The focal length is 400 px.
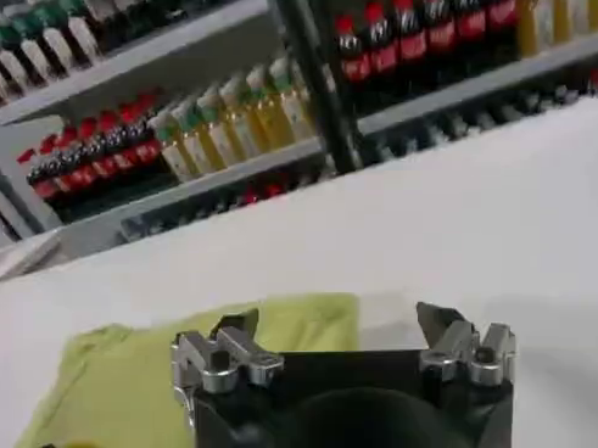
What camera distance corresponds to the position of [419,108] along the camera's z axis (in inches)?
38.86

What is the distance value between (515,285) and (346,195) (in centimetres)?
27.2

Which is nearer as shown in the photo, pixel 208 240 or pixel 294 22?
pixel 208 240

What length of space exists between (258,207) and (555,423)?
0.47 meters

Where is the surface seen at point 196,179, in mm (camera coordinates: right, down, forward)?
(-287, -125, 1168)

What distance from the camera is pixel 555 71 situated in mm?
1084

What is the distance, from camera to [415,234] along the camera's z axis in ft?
1.24

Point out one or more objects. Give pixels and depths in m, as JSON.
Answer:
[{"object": "green cloth", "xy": [118, 378], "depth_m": 0.368}]

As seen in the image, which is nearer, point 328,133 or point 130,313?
point 130,313

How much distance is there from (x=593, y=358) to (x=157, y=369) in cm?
32.4

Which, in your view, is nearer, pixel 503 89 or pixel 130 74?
pixel 503 89

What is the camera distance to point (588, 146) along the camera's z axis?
0.39 metres

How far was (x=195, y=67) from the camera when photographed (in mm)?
1324

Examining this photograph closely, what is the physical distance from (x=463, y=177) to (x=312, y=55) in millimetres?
578

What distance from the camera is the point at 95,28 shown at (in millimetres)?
1073

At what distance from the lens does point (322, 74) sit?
3.005ft

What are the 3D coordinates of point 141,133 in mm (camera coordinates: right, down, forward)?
(-430, -249, 1148)

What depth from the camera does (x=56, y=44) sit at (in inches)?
42.89
